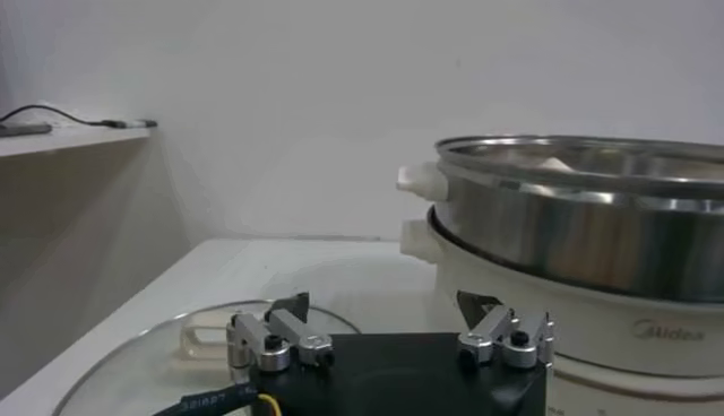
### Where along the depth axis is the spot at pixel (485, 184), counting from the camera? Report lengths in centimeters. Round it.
~27 cm.

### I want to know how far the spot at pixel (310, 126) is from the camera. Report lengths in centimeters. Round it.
~69 cm.

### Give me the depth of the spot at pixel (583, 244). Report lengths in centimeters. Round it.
~23 cm.

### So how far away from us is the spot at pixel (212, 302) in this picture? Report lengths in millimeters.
~518 mm.

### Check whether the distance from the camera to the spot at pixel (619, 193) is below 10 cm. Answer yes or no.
No.

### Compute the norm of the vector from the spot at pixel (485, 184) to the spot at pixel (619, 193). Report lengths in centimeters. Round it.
~8 cm.

